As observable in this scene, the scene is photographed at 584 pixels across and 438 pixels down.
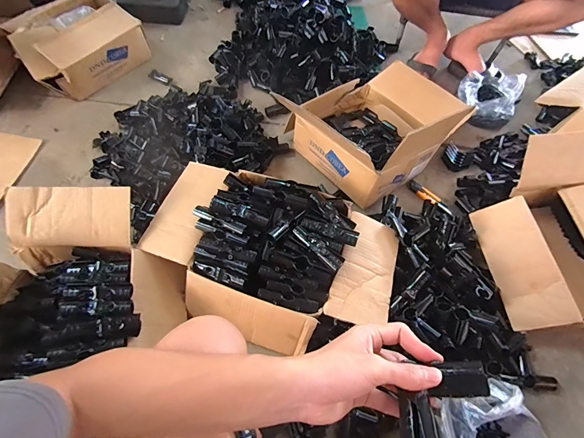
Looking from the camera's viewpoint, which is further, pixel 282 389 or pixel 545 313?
pixel 545 313

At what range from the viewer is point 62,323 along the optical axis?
0.648 metres

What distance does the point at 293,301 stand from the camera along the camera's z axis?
0.702m

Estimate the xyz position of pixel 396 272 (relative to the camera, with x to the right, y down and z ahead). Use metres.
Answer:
(0.254, 0.131, 0.806)

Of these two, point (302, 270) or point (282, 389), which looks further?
point (302, 270)

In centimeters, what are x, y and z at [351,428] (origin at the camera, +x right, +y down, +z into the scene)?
(12.5, 44.2, 70.1)

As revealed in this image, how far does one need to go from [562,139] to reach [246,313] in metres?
0.848

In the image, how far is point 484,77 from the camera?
119.5 cm

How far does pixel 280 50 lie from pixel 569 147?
86.1cm

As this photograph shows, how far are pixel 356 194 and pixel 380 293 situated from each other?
0.279 meters

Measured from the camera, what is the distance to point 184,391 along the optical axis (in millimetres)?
298

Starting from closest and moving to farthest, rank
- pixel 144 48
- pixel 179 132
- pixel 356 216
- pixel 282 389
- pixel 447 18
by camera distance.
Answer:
1. pixel 282 389
2. pixel 356 216
3. pixel 179 132
4. pixel 144 48
5. pixel 447 18

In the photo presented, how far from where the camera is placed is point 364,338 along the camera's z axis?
0.333m

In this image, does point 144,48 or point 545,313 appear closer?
point 545,313

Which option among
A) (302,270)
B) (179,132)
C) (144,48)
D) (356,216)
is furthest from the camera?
(144,48)

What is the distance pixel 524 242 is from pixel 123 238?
94.7 centimetres

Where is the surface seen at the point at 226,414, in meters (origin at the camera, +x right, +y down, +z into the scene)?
(-0.058, 0.173, 0.294)

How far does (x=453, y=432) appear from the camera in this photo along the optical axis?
61.3cm

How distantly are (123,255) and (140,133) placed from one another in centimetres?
41.7

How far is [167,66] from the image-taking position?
1206 millimetres

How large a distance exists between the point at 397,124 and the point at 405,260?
1.679 feet

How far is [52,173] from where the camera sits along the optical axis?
100.4 cm

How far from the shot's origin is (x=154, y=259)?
29.96 inches
